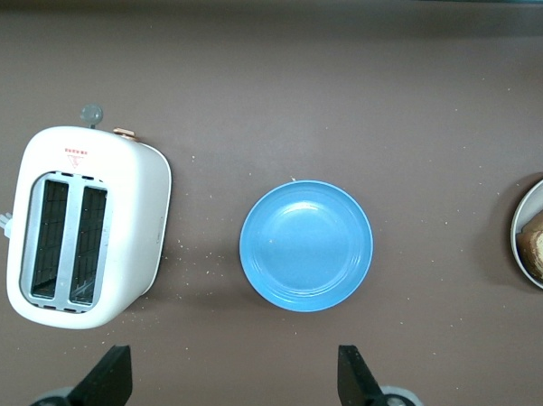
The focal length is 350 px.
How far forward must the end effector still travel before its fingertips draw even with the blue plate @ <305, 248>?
37.2 centimeters

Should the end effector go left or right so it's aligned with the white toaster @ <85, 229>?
left

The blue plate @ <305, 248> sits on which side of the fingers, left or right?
right

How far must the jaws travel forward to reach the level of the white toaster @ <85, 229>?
22.4 centimeters

